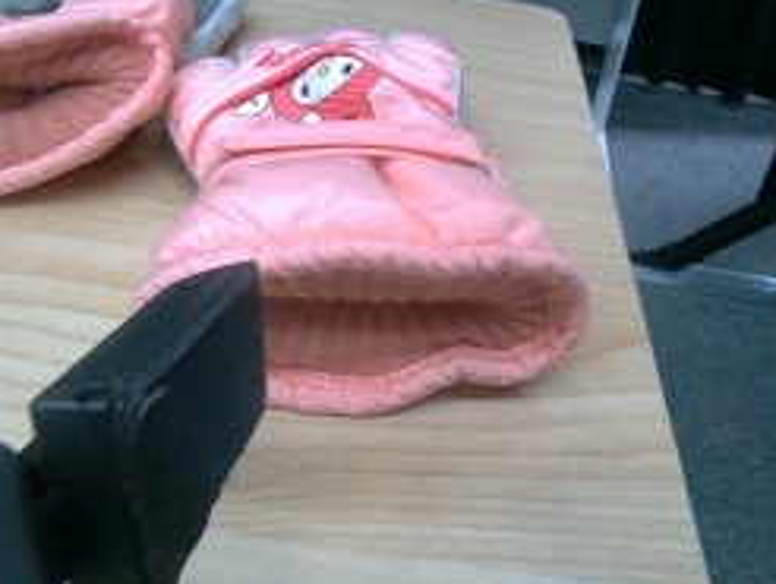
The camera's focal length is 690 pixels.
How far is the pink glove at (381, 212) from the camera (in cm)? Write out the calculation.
Physical size ≈ 8.0 cm
Edges: (155, 264), (503, 185)
Size in the image = √((503 − 155)² + (264 − 185)²) = 357 px
Depth = focal length × physical size / size in the image = 690 × 8.0 / 357 = 15.5 cm
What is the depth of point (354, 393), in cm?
16.1
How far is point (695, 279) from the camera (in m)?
1.33
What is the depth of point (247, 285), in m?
0.09
